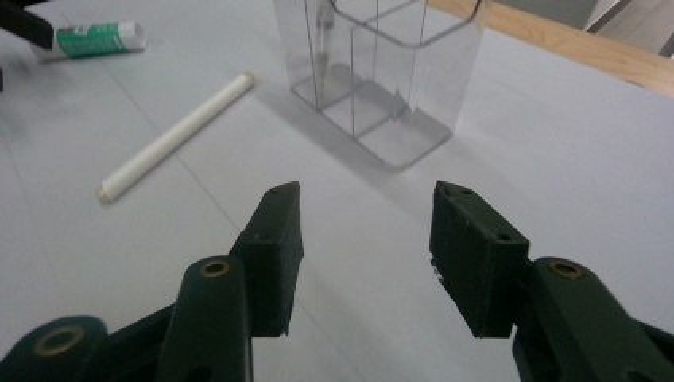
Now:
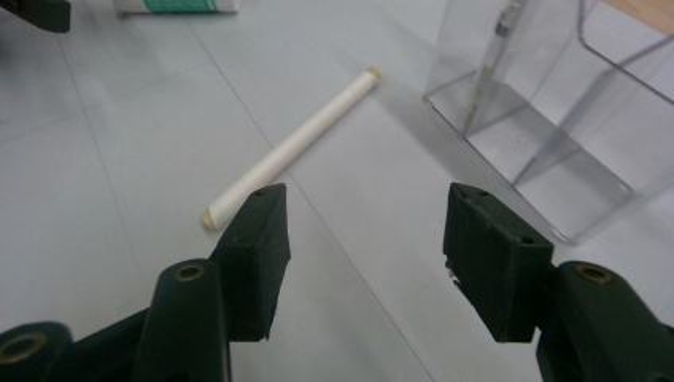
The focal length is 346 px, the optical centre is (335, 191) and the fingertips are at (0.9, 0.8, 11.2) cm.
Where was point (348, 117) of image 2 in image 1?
[229, 110]
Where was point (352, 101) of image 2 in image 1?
[230, 97]
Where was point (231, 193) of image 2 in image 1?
[122, 171]
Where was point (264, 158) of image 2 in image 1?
[151, 143]
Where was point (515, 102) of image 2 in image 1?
[360, 81]
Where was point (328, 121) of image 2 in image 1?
[208, 113]
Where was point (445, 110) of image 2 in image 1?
[307, 95]
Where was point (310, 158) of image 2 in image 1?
[196, 143]
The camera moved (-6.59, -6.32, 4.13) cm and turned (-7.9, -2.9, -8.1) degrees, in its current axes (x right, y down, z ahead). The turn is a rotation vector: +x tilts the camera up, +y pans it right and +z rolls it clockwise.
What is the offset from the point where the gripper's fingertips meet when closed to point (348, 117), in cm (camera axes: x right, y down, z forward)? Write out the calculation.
Match in image 1: (229, 110)
Lens distortion: small
With the camera's turn undone = (229, 110) rotated by (7.9, 2.9, 8.1) degrees = (260, 46)
Parallax in x = 260 − 348 = -88 px
Pixels from centre = 260 − 335 = -75 px
Depth = (focal length × move right − pixels from centre × move ahead) / parallax = (346 × (-6.59) − (-75) × 4.13) / (-88) = (-2280.14 − (-309.75)) / (-88) = -1970.39 / (-88) = 22.4 cm
Right of the camera = (x − centre x) × depth / focal length = (348 − 335) × 22.4 / 346 = 0.8 cm
Down from the camera = (y − centre y) × depth / focal length = (117 − 191) × 22.4 / 346 = -4.8 cm
From the fingertips = (right, down, depth) − fingertips = (0.8, -4.8, 22.4) − (0.9, 0.8, 11.2) = (-0.1, -5.6, 11.2) cm
Between the fingers? no
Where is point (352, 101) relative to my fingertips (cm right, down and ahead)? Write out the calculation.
Match in image 1: (230, 97)
Lens distortion: small
With the camera's turn undone = (230, 97) rotated by (7.9, 2.9, 8.1) degrees = (262, 32)
Parallax in x = 262 − 352 = -90 px
Pixels from centre = 262 − 335 = -73 px
Depth = (focal length × move right − pixels from centre × move ahead) / parallax = (346 × (-6.59) − (-73) × 4.13) / (-90) = (-2280.14 − (-301.49)) / (-90) = -1978.65 / (-90) = 22.0 cm
Right of the camera = (x − centre x) × depth / focal length = (352 − 335) × 22.0 / 346 = 1.1 cm
Down from the camera = (y − centre y) × depth / focal length = (101 − 191) × 22.0 / 346 = -5.7 cm
From the fingertips = (right, down, depth) − fingertips = (1.1, -5.7, 22.0) − (0.9, 0.8, 11.2) = (0.2, -6.5, 10.8) cm
Between the fingers? no
